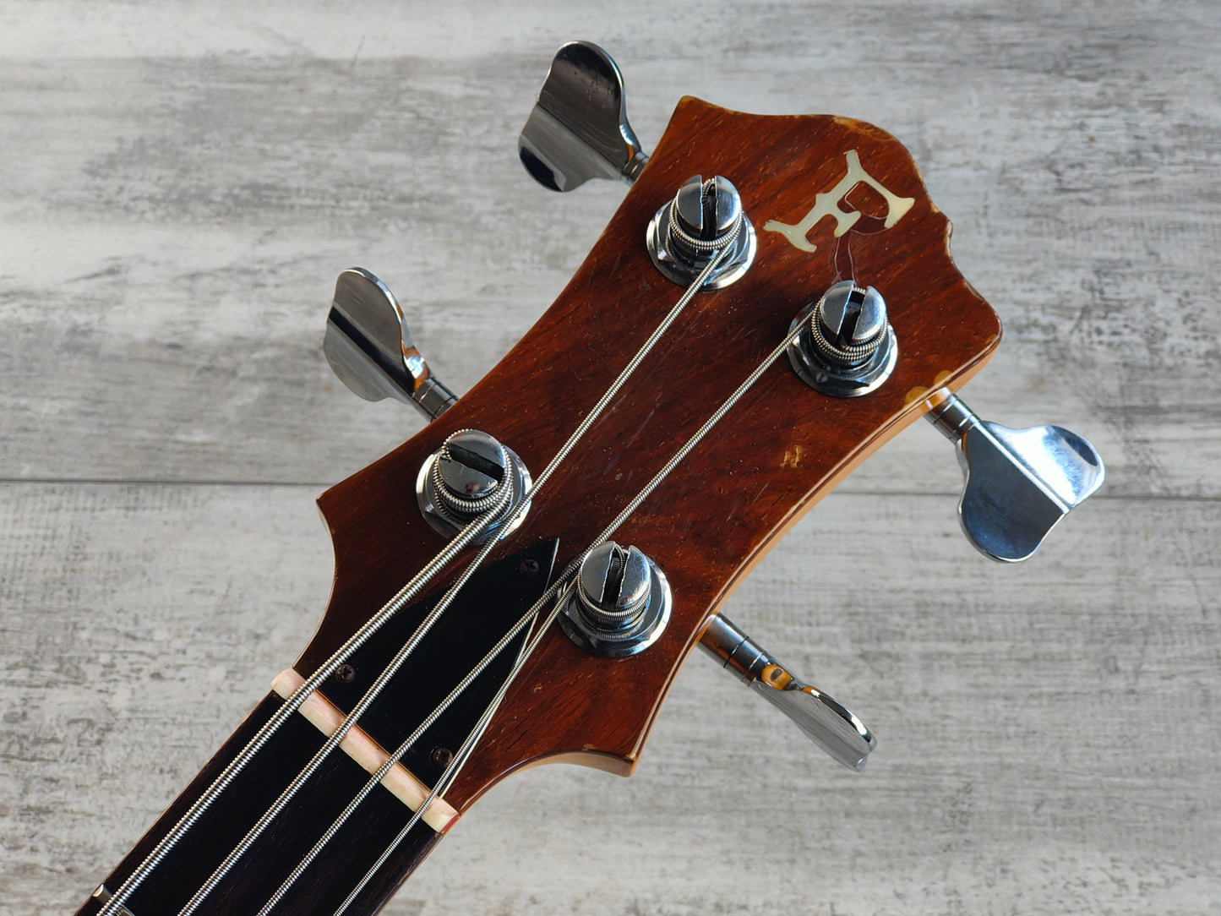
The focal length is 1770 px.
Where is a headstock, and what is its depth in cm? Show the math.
Pixel: (689, 373)
Edges: (450, 800), (872, 128)
Span in pixels = √((872 - 450)² + (800 - 128)²) = 794 px
Real span ≈ 18.8 cm
Distance = focal length · real span / span in pixels = 1770 · 18.8 / 794 = 41.9 cm
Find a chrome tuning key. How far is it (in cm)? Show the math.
Pixel: (1015, 479)
Edges: (926, 416), (1066, 515)
Span in pixels = √((1066 - 926)² + (515 - 416)²) = 171 px
Real span ≈ 4.1 cm
Distance = focal length · real span / span in pixels = 1770 · 4.1 / 171 = 42.4 cm
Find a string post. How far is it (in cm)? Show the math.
Pixel: (702, 233)
Edges: (685, 285), (721, 175)
Span in pixels = √((721 - 685)² + (285 - 175)²) = 116 px
Real span ≈ 2.7 cm
Distance = focal length · real span / span in pixels = 1770 · 2.7 / 116 = 41.2 cm
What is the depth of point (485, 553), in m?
0.40
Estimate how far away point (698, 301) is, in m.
0.43
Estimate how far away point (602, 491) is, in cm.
41.0
